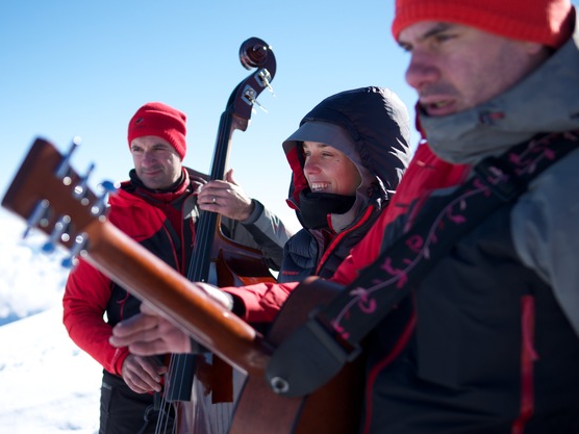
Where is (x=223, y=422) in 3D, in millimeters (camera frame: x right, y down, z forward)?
(-250, 775, 1977)

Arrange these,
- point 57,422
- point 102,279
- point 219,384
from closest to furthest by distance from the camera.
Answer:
point 219,384 → point 102,279 → point 57,422

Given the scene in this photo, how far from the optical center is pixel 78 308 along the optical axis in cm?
308

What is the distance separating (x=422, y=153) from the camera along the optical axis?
1.58 m

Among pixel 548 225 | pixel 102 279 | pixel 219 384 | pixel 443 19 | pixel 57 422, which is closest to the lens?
pixel 548 225

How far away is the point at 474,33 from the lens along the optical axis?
1226 mm

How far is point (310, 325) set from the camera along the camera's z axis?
128cm

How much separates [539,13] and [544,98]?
0.75ft

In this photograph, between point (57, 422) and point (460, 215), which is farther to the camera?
point (57, 422)

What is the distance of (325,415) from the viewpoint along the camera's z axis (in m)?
1.36

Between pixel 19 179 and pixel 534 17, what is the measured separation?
117 centimetres

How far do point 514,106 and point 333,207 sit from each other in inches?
60.6

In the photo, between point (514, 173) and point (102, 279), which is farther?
point (102, 279)

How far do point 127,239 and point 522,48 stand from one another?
1.00 m

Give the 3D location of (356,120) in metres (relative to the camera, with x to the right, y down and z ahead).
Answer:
(0.34, -0.49, 2.66)

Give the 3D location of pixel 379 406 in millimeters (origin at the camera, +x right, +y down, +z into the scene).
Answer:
(217, 458, 1271)

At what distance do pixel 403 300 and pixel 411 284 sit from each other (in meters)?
0.10

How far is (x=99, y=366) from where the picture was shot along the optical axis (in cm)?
746

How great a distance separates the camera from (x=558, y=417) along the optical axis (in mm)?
1102

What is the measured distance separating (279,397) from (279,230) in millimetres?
1992

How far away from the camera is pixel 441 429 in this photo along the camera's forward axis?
1.15 metres

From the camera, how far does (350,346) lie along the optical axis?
4.17 ft
